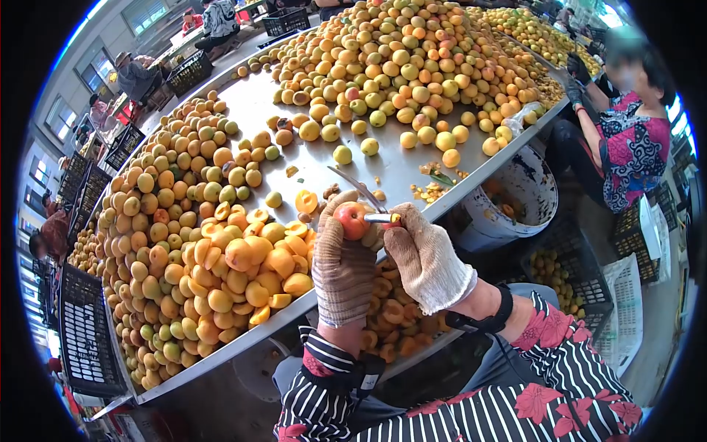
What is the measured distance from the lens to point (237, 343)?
13.30 inches

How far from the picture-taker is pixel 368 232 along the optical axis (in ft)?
0.883

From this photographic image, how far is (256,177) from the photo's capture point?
0.496 meters

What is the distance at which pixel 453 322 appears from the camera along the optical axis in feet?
0.938

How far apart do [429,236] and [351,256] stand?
0.090 metres

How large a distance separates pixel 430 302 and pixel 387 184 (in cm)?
31.6

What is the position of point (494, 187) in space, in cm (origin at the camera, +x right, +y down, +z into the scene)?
(50.2, -15.2, 72.7)

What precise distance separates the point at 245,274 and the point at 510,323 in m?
0.423

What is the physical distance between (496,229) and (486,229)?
0.039 m

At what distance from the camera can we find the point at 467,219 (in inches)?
25.56

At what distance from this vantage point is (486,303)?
22.8 cm

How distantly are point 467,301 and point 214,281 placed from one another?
0.415 meters

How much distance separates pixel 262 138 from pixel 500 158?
58.3 cm

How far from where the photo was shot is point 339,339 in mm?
249

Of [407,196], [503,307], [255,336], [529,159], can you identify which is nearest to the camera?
[503,307]

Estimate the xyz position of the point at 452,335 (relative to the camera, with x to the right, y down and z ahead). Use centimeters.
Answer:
(22.6, 26.3, 47.4)

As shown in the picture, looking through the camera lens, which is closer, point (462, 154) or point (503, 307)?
point (503, 307)

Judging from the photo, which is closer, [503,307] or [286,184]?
[503,307]

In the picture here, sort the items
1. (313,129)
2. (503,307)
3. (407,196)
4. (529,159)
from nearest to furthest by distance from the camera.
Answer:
1. (503,307)
2. (407,196)
3. (313,129)
4. (529,159)

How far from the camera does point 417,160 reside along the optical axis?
50.7cm

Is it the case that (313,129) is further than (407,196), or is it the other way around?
(313,129)

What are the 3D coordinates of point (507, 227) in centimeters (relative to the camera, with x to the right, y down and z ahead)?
(38.4, -0.1, 49.8)

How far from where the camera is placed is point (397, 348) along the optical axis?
515 millimetres
